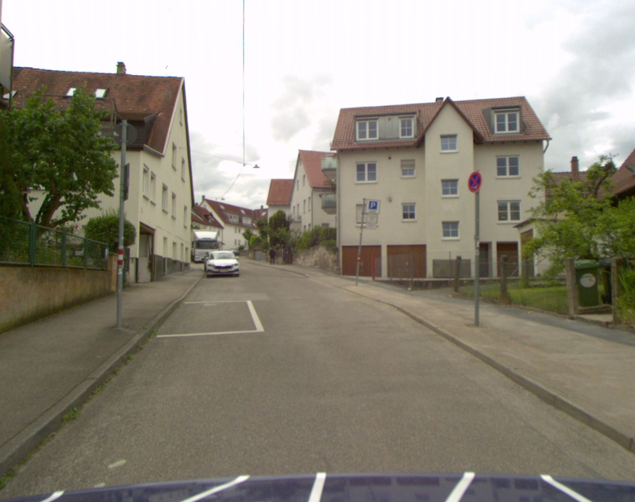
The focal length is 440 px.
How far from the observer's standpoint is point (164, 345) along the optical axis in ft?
25.1

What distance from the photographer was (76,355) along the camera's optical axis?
6.35 meters

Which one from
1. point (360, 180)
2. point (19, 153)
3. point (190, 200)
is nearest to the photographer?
point (19, 153)

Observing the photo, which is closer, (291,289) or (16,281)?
(16,281)

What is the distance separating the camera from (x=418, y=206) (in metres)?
27.5

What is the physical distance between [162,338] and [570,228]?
28.6 ft

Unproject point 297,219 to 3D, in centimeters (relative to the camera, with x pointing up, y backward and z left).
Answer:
(345, -4807, 209)

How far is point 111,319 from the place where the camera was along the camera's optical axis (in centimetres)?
933

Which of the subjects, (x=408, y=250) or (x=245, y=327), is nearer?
(x=245, y=327)

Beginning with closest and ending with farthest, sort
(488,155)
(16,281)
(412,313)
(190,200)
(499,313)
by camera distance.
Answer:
(16,281)
(499,313)
(412,313)
(488,155)
(190,200)

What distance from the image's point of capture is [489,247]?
2755 centimetres

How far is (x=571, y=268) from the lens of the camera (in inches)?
381

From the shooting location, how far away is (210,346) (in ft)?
24.6

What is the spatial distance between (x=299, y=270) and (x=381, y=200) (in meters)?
8.23

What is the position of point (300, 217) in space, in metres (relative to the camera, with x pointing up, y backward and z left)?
(3.63, -48.31, 1.81)

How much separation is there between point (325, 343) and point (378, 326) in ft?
8.13

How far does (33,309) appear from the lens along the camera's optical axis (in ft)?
25.3

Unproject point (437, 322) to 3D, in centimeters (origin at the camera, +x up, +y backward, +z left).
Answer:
(-167, -1022, -282)

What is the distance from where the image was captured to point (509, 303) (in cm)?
1072

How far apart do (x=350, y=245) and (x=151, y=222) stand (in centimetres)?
1246

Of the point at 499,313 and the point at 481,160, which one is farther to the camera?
the point at 481,160

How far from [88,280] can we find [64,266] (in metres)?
0.94

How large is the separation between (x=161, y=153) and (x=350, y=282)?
11.9 m
